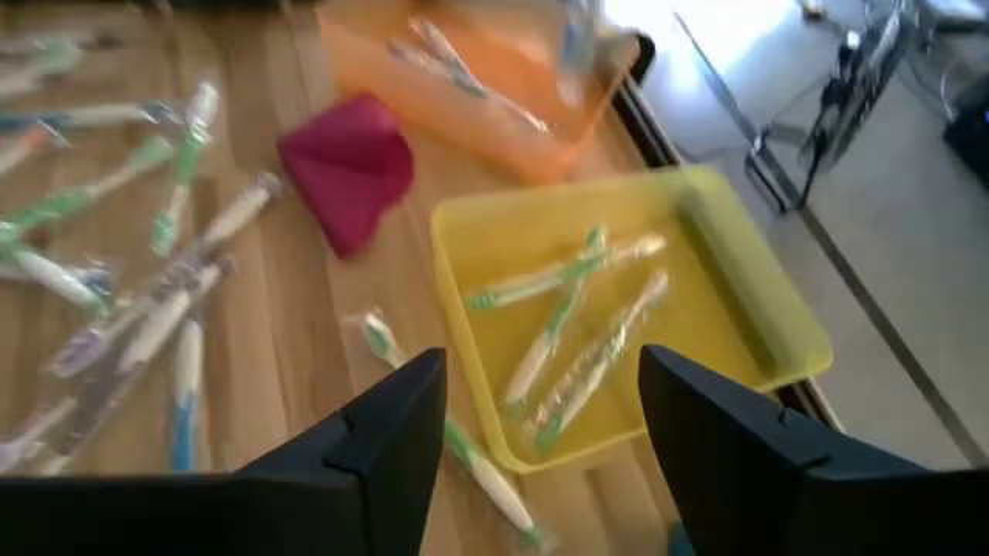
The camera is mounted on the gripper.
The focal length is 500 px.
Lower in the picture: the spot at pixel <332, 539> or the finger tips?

In the picture, the spot at pixel <332, 539> appears lower than the finger tips.

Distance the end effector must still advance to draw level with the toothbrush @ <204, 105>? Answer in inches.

Counting only the direction the gripper points, the toothbrush @ <204, 105> is ahead of the jaw tips by 13.6 in.

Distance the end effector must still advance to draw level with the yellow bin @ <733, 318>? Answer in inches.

Counting only the direction the gripper points, the yellow bin @ <733, 318> is ahead of the jaw tips by 11.4 in.

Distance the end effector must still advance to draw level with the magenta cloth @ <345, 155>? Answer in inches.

Counting only the direction the gripper points, the magenta cloth @ <345, 155> is ahead of the jaw tips by 12.6 in.

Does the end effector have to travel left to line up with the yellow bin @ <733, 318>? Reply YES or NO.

NO

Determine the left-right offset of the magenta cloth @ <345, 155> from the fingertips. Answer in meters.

Measured sideways from the fingers, the position of the magenta cloth @ <345, 155> is 0.141 m to the left.

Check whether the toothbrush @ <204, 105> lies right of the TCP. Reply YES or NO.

NO

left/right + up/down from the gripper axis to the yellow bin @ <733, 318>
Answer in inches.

The in-plane displacement from the gripper axis to the yellow bin @ <733, 318> amounts to 7.2 in to the right and 5.0 in down.

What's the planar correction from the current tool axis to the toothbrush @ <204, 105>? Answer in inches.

In the tool frame, pointing the fingers straight at the toothbrush @ <204, 105> calls for a shift of 10.4 in to the left and 1.7 in up.

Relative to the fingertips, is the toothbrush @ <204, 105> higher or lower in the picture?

The toothbrush @ <204, 105> is higher in the picture.

